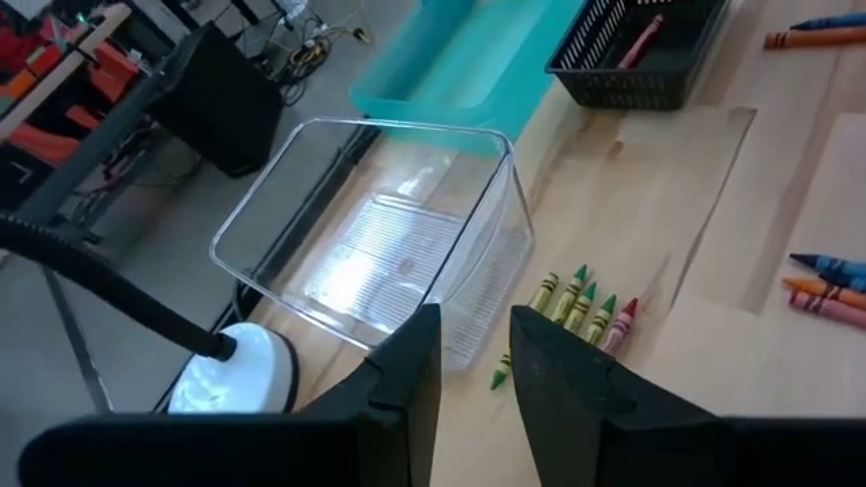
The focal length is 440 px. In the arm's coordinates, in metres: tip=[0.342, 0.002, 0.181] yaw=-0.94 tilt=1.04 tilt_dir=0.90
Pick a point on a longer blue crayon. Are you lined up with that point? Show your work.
Longer blue crayon: at (822, 263)
Where the gripper would land if lowered vertically: (595, 460)
Gap right in the image ≈ 0.143 m
Gap up in the image ≈ 0.087 m
Image right, in the arm's axes = (cos(yaw), sin(yaw)) = (cos(-0.94), sin(-0.94)) = (0.590, -0.808)
Image up, in the arm's axes = (-sin(yaw), cos(yaw)) = (0.808, 0.590)
Move = gap right × image right + gap up × image up = 0.143 × (0.590, -0.808) + 0.087 × (0.808, 0.590) = (0.155, -0.064) m
Target = tip + move = (0.342, 0.002) + (0.155, -0.064) = (0.497, -0.062) m
Length of the move = √(0.155² + (-0.064)²) = 0.168 m
Lined up (within 0.02 m)? 0.168 ≥ 0.02, so no
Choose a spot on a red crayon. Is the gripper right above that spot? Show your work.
Red crayon: at (642, 42)
Where the gripper would land if lowered vertically: (595, 460)
Gap right in the image ≈ 0.112 m
Gap up in the image ≈ 0.326 m
Image right, in the arm's axes = (cos(yaw), sin(yaw)) = (cos(-0.94), sin(-0.94)) = (0.590, -0.808)
Image up, in the arm's axes = (-sin(yaw), cos(yaw)) = (0.808, 0.590)
Move = gap right × image right + gap up × image up = 0.112 × (0.590, -0.808) + 0.326 × (0.808, 0.590) = (0.329, 0.102) m
Target = tip + move = (0.342, 0.002) + (0.329, 0.102) = (0.671, 0.104) m
Length of the move = √(0.329² + 0.102²) = 0.344 m
Lined up (within 0.02 m)? 0.344 ≥ 0.02, so no
